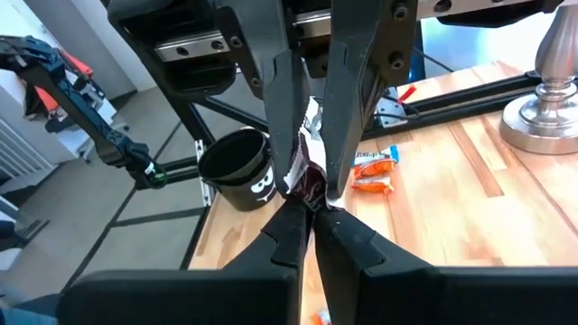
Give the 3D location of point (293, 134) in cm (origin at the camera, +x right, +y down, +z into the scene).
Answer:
(0.2, -0.9, 9.9)

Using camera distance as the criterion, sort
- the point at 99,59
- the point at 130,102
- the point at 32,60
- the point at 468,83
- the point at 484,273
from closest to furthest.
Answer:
the point at 484,273, the point at 32,60, the point at 468,83, the point at 99,59, the point at 130,102

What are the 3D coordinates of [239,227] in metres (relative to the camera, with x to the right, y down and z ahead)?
(-0.092, 0.131, 0.576)

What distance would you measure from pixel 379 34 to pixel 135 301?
117 mm

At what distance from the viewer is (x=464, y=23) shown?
13.6 centimetres

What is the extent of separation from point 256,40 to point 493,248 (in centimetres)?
42.0

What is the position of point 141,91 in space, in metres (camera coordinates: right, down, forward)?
(-2.288, -1.085, 4.593)

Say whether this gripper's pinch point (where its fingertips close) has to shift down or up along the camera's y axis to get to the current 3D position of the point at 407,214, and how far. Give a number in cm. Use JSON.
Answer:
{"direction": "down", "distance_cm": 6.7}

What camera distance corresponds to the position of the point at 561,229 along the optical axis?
14.44 inches

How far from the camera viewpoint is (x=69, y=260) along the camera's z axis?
84.69 inches

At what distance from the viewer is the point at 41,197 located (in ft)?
10.582

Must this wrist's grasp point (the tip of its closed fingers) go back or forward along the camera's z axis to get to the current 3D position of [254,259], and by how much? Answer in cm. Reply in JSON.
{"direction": "back", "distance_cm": 4.7}

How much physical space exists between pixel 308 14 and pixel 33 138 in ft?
14.373

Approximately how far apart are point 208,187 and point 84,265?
1960mm

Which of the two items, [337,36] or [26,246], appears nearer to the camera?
[337,36]

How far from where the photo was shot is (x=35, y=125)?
10.788 ft

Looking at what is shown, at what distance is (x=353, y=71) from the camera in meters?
0.099

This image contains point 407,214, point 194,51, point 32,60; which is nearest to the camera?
point 194,51

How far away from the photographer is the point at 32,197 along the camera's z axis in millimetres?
3309

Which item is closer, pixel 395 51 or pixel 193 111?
pixel 395 51

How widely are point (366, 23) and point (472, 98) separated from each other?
61.7 cm

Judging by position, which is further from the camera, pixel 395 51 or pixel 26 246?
pixel 26 246

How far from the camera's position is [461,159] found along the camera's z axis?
0.507 meters

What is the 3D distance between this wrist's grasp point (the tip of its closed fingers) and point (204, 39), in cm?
10.0

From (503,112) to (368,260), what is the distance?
22.93 inches

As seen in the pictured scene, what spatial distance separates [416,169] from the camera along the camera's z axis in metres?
0.525

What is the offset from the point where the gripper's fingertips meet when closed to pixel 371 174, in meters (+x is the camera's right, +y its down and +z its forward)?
(0.148, 0.008, 0.438)
